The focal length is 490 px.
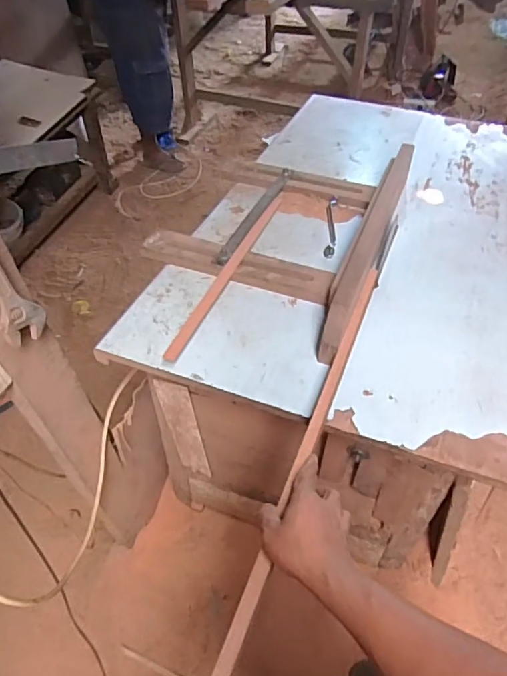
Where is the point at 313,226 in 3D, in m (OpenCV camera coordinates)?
(0.129, -0.239, 1.047)

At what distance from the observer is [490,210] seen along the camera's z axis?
3.643 ft

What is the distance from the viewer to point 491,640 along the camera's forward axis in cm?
120.1

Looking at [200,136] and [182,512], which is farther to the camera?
[200,136]

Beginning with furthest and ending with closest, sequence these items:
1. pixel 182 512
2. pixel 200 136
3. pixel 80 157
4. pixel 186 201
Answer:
1. pixel 200 136
2. pixel 186 201
3. pixel 80 157
4. pixel 182 512

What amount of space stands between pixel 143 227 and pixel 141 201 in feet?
0.460

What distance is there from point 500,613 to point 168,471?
924 millimetres

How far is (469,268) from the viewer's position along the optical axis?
0.969 m

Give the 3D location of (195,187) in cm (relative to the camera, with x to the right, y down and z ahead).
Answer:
(-29.3, -75.8, 246.1)

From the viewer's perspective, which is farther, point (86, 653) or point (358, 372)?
point (86, 653)

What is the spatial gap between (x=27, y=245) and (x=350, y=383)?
1.770 metres

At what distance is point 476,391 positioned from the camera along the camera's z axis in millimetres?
754

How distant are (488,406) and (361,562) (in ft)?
2.089

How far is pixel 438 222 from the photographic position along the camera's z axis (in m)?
1.083

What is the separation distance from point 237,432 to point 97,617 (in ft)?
2.207

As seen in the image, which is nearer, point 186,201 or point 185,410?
point 185,410

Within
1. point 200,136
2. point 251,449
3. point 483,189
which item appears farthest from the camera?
point 200,136

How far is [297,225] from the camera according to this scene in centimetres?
104.9

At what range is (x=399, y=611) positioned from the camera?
41.9 cm

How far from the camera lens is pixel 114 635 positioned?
121.3 centimetres

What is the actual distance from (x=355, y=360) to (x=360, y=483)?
296 mm

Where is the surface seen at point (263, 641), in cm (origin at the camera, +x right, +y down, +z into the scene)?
(2.5, 72.3, 116.9)

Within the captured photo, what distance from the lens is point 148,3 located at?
1.839 meters
